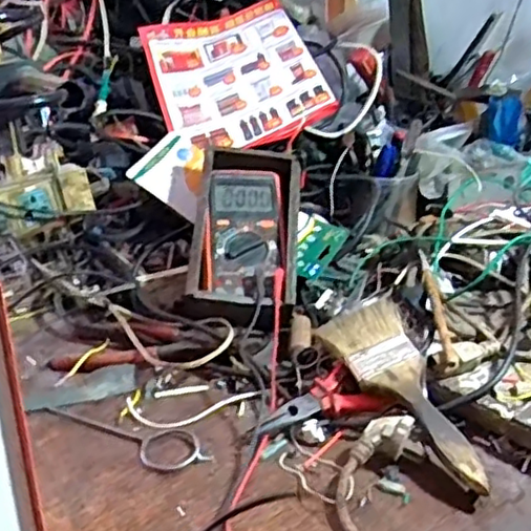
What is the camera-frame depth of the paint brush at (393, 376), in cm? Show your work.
Edge pixels: (330, 319), (490, 488)
Physical span across the line of sight ≈ 19.0 cm
Span in the image = √((490 − 330)² + (488 − 319)²) = 233 px
Focal length ≈ 690 px
Distance from the camera = focal length × physical span / span in the image = 690 × 19.0 / 233 = 56.3 cm
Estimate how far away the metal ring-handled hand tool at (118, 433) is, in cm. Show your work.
Edge pixels: (35, 409), (196, 436)
Physical span across the line of sight ≈ 13.2 cm
Span in the image = √((196 − 35)² + (436 − 409)²) = 163 px
Distance from the camera = focal length × physical span / span in the image = 690 × 13.2 / 163 = 55.9 cm
